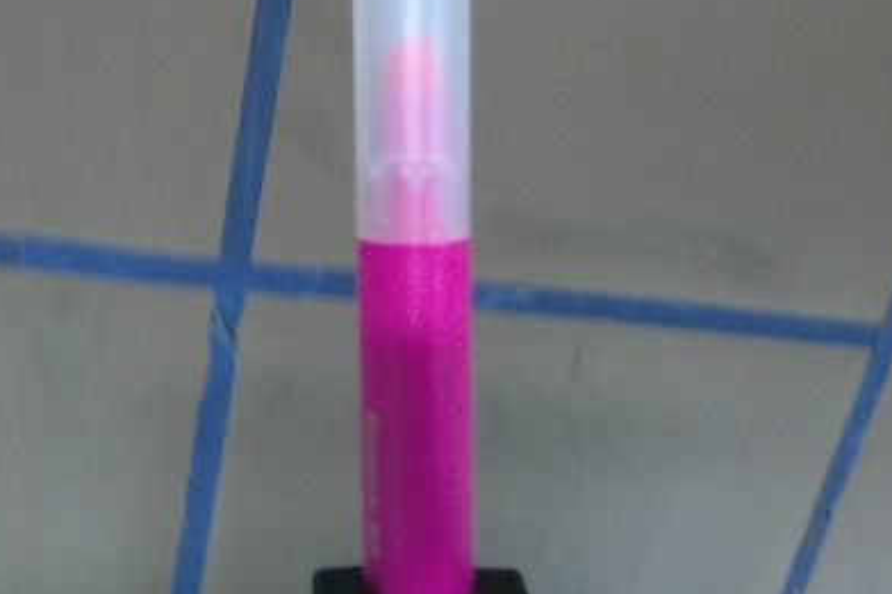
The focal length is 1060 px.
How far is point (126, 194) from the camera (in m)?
0.306
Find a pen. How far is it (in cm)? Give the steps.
Location: (413, 5)
Endpoints: (363, 382), (470, 380)
Size in the image = sqrt((470 - 363)**2 + (382 - 380)**2) = 107 px
Real size ~ 1.5 cm
Distance = focal length * real size / size in the image = 1060 * 1.5 / 107 = 14.9 cm
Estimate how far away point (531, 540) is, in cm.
38.0
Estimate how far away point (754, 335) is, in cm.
36.7
